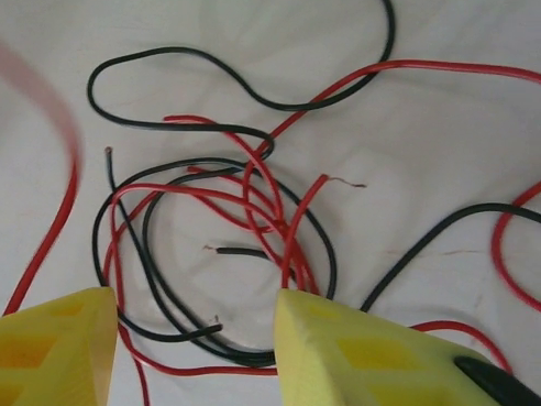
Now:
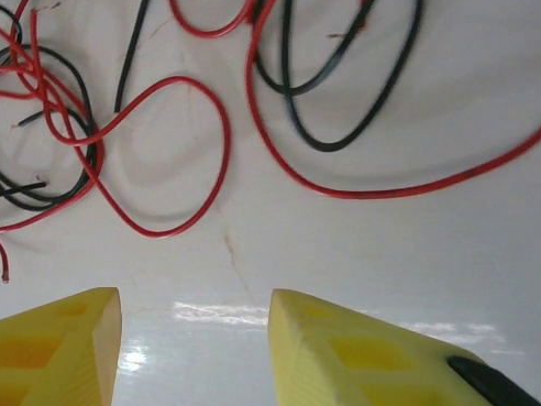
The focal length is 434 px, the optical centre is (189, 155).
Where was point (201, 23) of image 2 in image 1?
[526, 282]
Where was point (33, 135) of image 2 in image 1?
[227, 264]
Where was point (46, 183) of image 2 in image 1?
[224, 326]
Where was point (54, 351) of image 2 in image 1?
on the gripper
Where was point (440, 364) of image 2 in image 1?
on the gripper
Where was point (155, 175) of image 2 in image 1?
hidden
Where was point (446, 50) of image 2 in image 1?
out of view
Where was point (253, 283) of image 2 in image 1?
out of view
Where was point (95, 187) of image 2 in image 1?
hidden
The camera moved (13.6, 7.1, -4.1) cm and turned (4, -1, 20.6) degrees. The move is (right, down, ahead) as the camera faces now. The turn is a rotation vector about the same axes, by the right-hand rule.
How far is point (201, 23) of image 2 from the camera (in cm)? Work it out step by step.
Match in image 1: (526, 282)
Lens distortion: small
Without the rotation = (526, 282) rotated by (-4, 1, -20.6) degrees = (572, 184)
Shift in x = 572 - 201 = 371 px
Pixels from centre = 572 - 189 = 383 px
Depth = (focal length * move right - pixels from centre * move ahead) / shift = (434 * 13.6 - 383 * (-4.1)) / 371 = (5902.4 - (-1570.3)) / 371 = 7472.7 / 371 = 20.1 cm
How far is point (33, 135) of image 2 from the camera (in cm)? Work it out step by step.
Match in image 1: (227, 264)
Lens distortion: small
Without the rotation = (227, 264) rotated by (-4, 1, -20.6) degrees = (277, 274)
Shift in x = 277 - 33 = 244 px
Pixels from centre = 277 - 189 = 88 px
Depth = (focal length * move right - pixels from centre * move ahead) / shift = (434 * 13.6 - 88 * (-4.1)) / 244 = (5902.4 - (-360.8)) / 244 = 6263.2 / 244 = 25.7 cm
